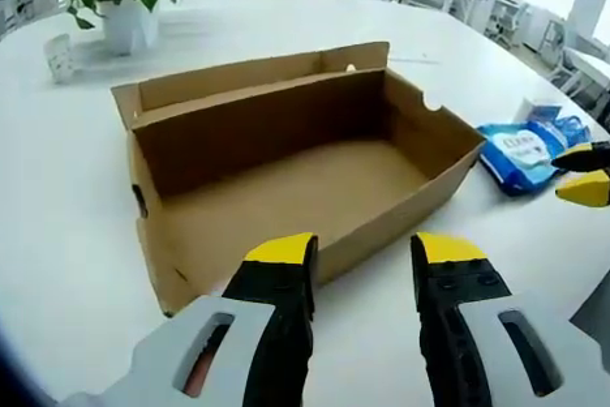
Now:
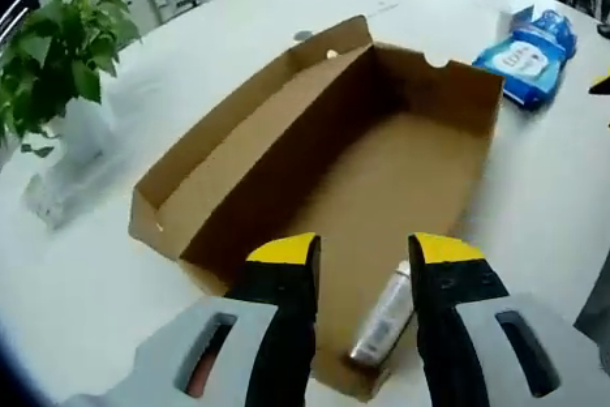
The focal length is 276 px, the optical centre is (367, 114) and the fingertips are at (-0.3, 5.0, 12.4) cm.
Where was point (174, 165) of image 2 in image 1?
[175, 87]
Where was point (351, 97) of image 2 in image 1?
[344, 102]
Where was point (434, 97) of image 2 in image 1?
[417, 136]
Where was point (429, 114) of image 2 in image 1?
[404, 148]
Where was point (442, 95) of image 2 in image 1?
[422, 136]
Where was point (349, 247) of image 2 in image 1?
[276, 219]
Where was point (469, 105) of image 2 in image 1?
[442, 153]
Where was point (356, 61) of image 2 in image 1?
[362, 74]
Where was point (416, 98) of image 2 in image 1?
[401, 132]
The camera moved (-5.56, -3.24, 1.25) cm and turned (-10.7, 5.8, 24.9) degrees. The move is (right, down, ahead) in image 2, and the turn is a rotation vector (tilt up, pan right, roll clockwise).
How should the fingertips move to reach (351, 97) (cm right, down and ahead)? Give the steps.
Same point in image 1: (344, 102)
Lens distortion: small
Without the rotation = (344, 102) rotated by (10.7, -5.8, -24.9) degrees = (301, 68)
Shift in x = 301 − 351 = -50 px
Pixels from centre = 301 − 367 = -66 px
Depth = (focal length × move right − pixels from centre × move ahead) ÷ shift = (276 × (-5.56) − (-66) × 1.25) ÷ (-50) = (-1534.56 − (-82.5)) ÷ (-50) = -1452.06 ÷ (-50) = 29.0 cm
Right of the camera = (x − centre x) × depth ÷ focal length = (351 − 367) × 29.0 ÷ 276 = -1.7 cm
Down from the camera = (y − centre y) × depth ÷ focal length = (97 − 114) × 29.0 ÷ 276 = -1.8 cm
Offset = (right, down, depth) − fingertips = (-1.7, -1.8, 29.0) − (-0.3, 5.0, 12.4) = (-1.4, -6.8, 16.6) cm
Between the fingers? no
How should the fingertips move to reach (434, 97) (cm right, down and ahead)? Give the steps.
Same point in image 1: (417, 136)
Lens distortion: small
Without the rotation = (417, 136) rotated by (10.7, -5.8, -24.9) degrees = (383, 69)
Shift in x = 383 − 434 = -51 px
Pixels from centre = 383 − 367 = 16 px
Depth = (focal length × move right − pixels from centre × move ahead) ÷ shift = (276 × (-5.56) − 16 × 1.25) ÷ (-51) = (-1534.56 − 20) ÷ (-51) = -1554.56 ÷ (-51) = 30.5 cm
Right of the camera ≈ 7.5 cm
Down from the camera ≈ -2.0 cm
Offset = (right, down, depth) − fingertips = (7.5, -2.0, 30.5) − (-0.3, 5.0, 12.4) = (7.8, -7.0, 18.1) cm
Between the fingers? no
